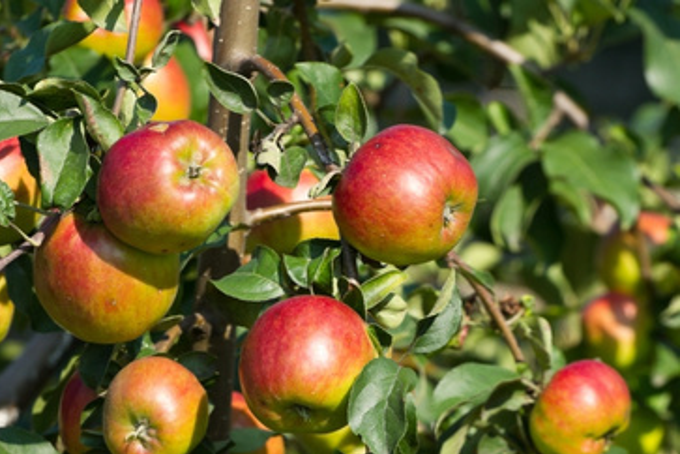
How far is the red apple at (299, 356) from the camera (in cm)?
208.2
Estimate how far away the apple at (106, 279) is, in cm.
210.5
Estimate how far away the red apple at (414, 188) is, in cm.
210.1
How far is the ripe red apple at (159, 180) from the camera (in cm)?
207.5
